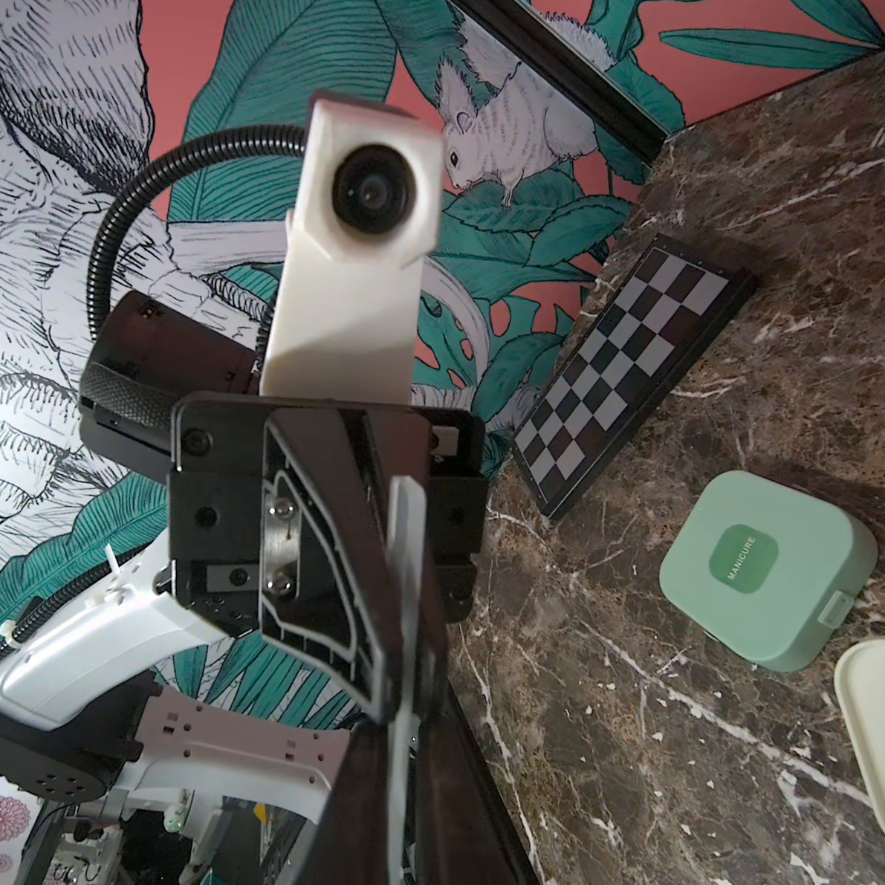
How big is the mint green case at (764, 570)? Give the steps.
Actual size ~ 10.5 cm
Edge pixels: (723, 643), (807, 495)
Size in the image = sqrt((807 - 723)**2 + (643 - 495)**2) = 170 px
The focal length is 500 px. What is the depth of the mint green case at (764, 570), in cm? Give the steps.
Depth = focal length * actual size / size in the image = 500 * 10.5 / 170 = 30.9 cm
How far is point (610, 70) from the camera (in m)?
0.62
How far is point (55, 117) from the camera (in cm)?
54.3
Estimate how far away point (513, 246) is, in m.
0.70
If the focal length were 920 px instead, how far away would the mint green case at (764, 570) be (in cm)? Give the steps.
Depth = focal length * actual size / size in the image = 920 * 10.5 / 170 = 56.8 cm
